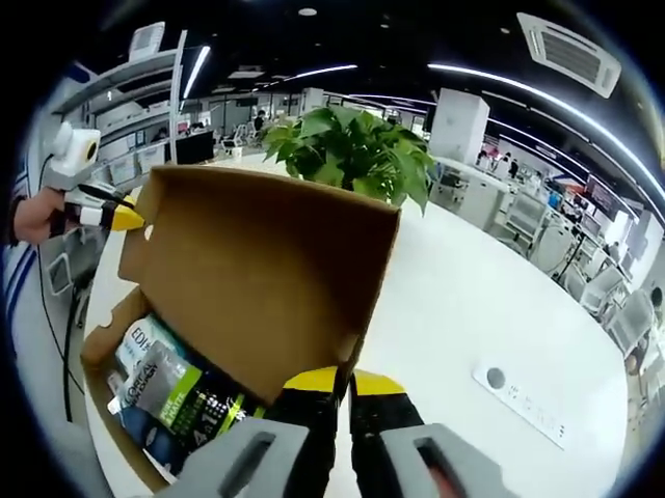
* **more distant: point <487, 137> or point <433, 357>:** Point <487, 137>
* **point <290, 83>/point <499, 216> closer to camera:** Point <499, 216>
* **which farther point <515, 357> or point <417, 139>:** Point <417, 139>
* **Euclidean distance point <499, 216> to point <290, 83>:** 611 centimeters
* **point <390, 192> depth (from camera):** 43 centimeters
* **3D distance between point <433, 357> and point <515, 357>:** 19 centimeters
